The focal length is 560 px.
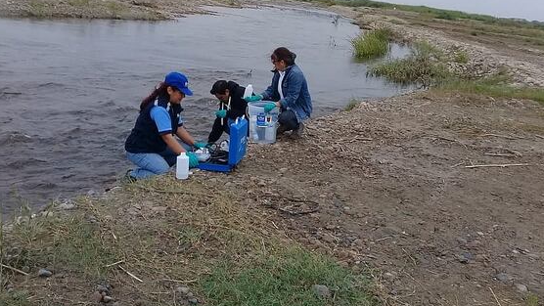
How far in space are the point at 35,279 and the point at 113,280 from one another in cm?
54

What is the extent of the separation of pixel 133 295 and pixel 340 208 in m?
2.62

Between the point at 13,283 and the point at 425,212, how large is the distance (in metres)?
4.06

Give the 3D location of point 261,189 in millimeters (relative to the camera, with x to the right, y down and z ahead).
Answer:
(-113, 397, 6156)

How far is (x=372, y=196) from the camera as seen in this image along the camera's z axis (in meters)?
6.32

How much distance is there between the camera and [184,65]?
56.1 feet

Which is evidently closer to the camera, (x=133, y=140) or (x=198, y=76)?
(x=133, y=140)

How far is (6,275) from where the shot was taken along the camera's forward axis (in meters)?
3.97

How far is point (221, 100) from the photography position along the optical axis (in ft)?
25.6

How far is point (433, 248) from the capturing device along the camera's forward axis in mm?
5204

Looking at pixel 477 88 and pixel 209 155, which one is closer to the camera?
pixel 209 155

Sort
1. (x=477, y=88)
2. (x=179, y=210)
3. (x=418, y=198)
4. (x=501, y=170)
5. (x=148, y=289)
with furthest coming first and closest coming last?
(x=477, y=88)
(x=501, y=170)
(x=418, y=198)
(x=179, y=210)
(x=148, y=289)

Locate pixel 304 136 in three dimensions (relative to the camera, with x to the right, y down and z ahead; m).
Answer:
(0.50, -0.26, 8.60)

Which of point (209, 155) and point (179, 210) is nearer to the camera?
point (179, 210)

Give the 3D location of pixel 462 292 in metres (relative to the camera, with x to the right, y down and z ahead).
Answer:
(1.53, 1.12, 4.51)

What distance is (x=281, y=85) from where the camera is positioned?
8.22 m

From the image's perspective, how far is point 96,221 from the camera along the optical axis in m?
4.90

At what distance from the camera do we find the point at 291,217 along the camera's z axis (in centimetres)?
555

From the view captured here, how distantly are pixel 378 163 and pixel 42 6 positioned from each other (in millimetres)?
21329

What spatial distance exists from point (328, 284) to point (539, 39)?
46.7m

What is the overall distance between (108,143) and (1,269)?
550 cm

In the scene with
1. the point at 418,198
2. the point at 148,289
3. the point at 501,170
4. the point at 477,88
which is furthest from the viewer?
the point at 477,88

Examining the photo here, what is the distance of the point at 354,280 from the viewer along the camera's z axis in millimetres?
4416
